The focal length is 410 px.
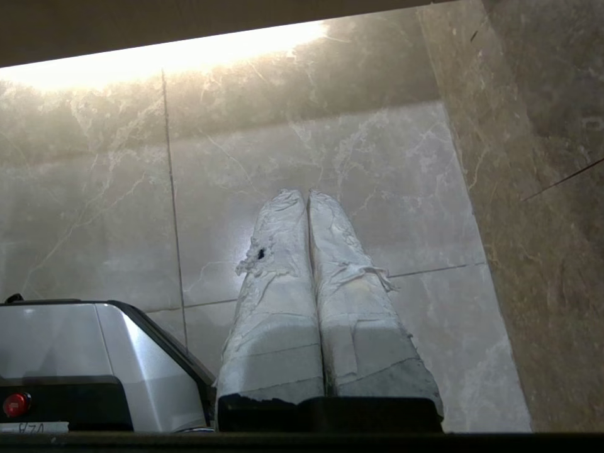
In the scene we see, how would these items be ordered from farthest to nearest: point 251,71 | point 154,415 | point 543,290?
point 251,71, point 543,290, point 154,415

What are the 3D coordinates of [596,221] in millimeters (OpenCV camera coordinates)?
(341, -6, 503)

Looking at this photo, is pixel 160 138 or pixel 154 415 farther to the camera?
pixel 160 138

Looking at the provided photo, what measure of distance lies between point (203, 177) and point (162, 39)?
9.76 inches

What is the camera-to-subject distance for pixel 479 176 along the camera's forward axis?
0.726 m

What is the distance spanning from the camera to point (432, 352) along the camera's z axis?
70.3 centimetres

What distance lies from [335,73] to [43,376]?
705 millimetres

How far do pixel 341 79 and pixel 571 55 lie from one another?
1.338 feet

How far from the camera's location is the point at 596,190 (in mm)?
496

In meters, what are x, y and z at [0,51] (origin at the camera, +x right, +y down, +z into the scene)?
(-0.436, -0.252, 0.555)

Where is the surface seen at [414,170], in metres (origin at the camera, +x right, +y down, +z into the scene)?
(0.204, -0.104, 0.775)

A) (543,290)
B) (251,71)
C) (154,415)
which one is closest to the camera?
(154,415)

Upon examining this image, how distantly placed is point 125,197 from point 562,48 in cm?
69.7

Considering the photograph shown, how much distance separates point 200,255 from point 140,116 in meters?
0.308

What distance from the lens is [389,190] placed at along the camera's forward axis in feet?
2.507

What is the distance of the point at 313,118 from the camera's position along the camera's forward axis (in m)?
0.795

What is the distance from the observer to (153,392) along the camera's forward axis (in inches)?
18.00

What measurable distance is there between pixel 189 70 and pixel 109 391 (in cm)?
62.1

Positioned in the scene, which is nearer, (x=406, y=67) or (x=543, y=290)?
(x=543, y=290)

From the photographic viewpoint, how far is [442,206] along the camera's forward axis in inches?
29.93

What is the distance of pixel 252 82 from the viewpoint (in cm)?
81.1

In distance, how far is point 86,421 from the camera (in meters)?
0.445

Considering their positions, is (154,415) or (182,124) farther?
(182,124)
